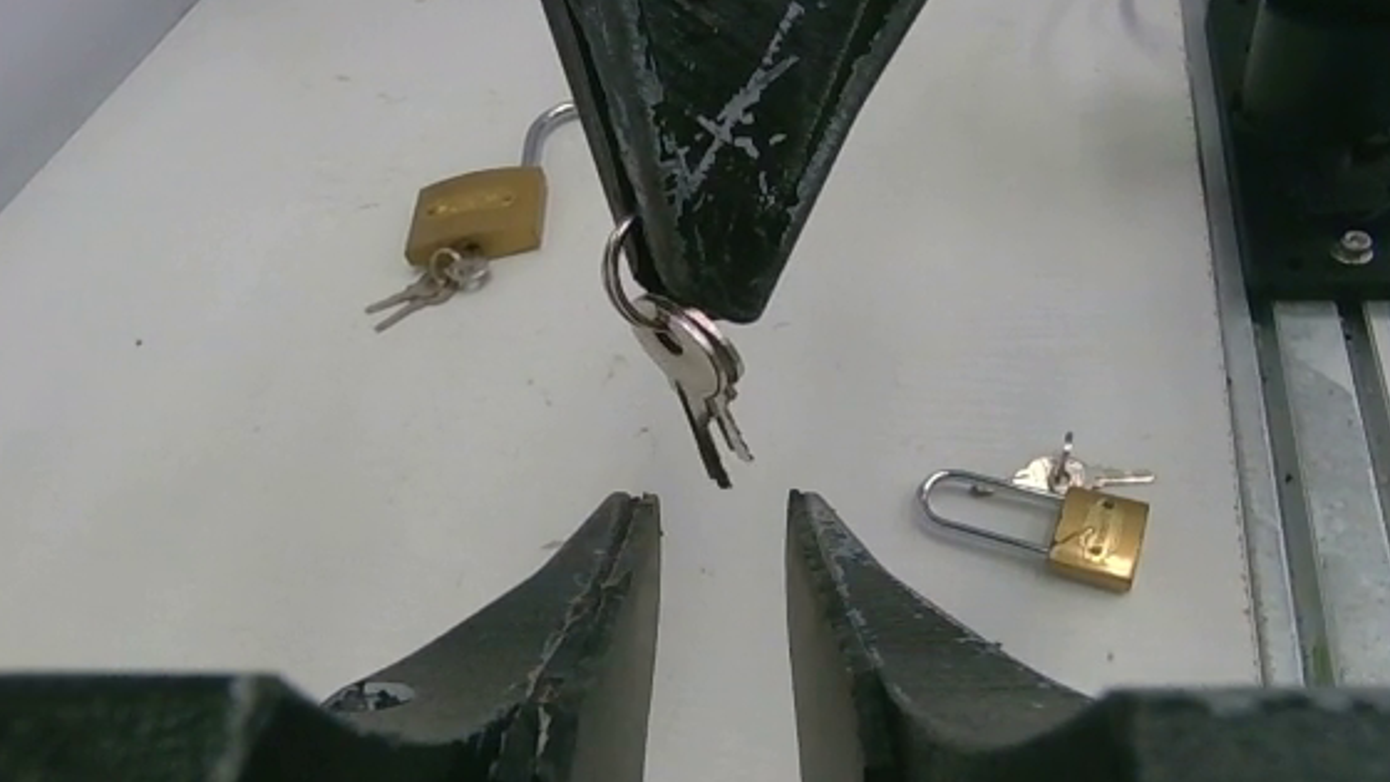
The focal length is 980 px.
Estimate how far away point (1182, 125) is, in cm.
43.2
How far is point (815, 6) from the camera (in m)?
0.107
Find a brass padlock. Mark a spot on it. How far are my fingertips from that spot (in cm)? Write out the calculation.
Where the fingertips would meet: at (719, 517), depth ≈ 14.9 cm
Brass padlock: at (1095, 549), depth ≈ 30.7 cm
Ahead = object depth - fingertip depth = 30.7 - 14.9 = 15.8 cm
Right of the fingertips ≈ 11.9 cm
Down from the fingertips ≈ 2.9 cm
Total distance = √(ahead² + right² + down²) = √(15.8² + 11.9² + 2.9²) = 20.0 cm
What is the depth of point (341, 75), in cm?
63.0
